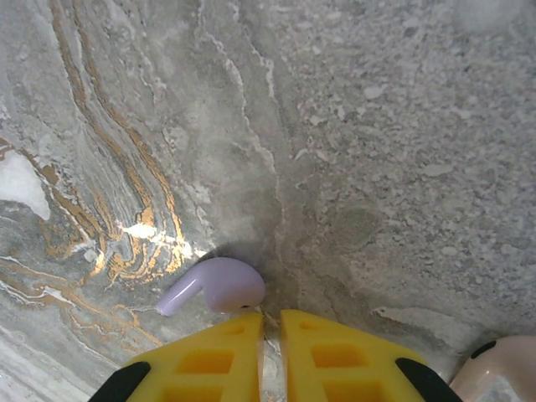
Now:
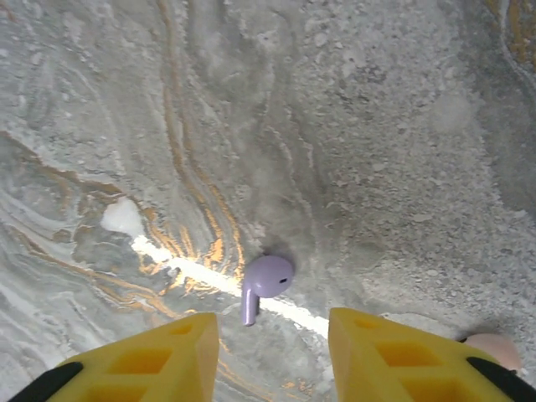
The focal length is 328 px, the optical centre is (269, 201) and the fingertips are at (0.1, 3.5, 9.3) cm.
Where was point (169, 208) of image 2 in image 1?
[76, 165]
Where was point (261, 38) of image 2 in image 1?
out of view
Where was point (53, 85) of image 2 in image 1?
out of view
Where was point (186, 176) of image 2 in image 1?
[94, 117]
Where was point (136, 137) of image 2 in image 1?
[17, 60]
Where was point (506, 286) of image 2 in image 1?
out of view
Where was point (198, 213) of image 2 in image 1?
[116, 171]
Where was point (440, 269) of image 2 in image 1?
[460, 245]
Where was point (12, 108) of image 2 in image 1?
out of view
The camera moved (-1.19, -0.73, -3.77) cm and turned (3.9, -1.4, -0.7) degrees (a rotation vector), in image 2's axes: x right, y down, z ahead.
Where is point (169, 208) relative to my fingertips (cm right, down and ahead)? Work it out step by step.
Same point in image 1: (76, 165)
Lens distortion: small
With the camera's turn undone = (76, 165) rotated by (-3.9, 1.4, 0.7) degrees = (88, 186)
Shift in x = 88 - 169 = -81 px
Pixels from centre = 88 - 269 = -181 px
Depth = (focal length · move right - pixels from centre · move ahead) / shift = (328 · (-1.19) - (-181) · (-3.77)) / (-81) = (-390.32 - 682.37) / (-81) = -1072.69 / (-81) = 13.2 cm
Right of the camera = (x - centre x) · depth / focal length = (169 - 269) · 13.2 / 328 = -4.0 cm
Down from the camera = (y - centre y) · depth / focal length = (208 - 201) · 13.2 / 328 = 0.3 cm
Offset = (right, down, depth) - fingertips = (-4.0, 0.3, 13.2) - (0.1, 3.5, 9.3) = (-4.1, -3.2, 3.9) cm
Between the fingers? no
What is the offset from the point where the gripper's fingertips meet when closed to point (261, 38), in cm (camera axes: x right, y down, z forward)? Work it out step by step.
Same point in image 1: out of view, so can't triangulate
Depth ≈ 10.9 cm
Right of the camera = (x - centre x) · depth / focal length = (261 - 269) · 10.9 / 328 = -0.3 cm
Down from the camera = (y - centre y) · depth / focal length = (38 - 201) · 10.9 / 328 = -5.4 cm
Offset = (right, down, depth) - fingertips = (-0.3, -5.4, 10.9) - (0.1, 3.5, 9.3) = (-0.4, -8.9, 1.6) cm
Between the fingers? no
